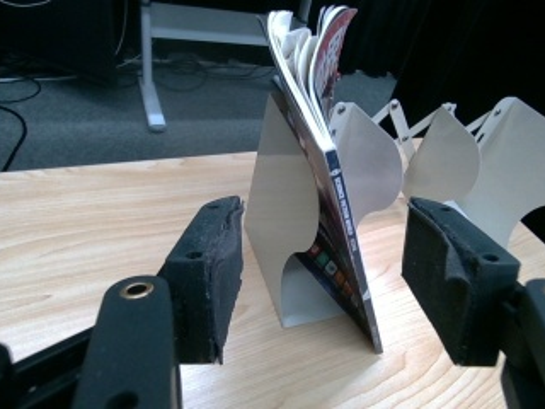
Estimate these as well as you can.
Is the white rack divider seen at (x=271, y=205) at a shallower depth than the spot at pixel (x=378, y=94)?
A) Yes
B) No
A
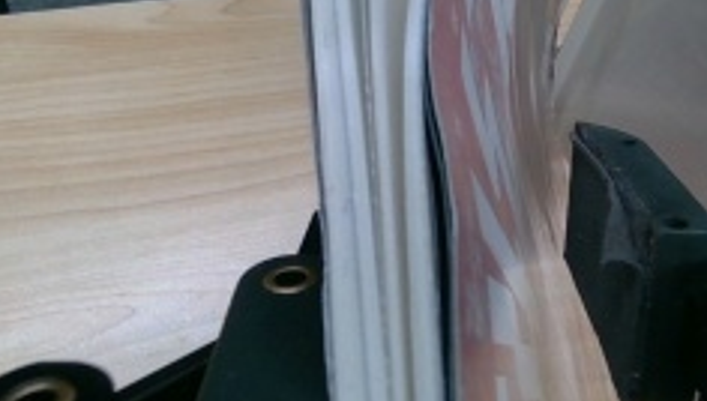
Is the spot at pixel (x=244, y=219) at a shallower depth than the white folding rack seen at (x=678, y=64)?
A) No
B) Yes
A
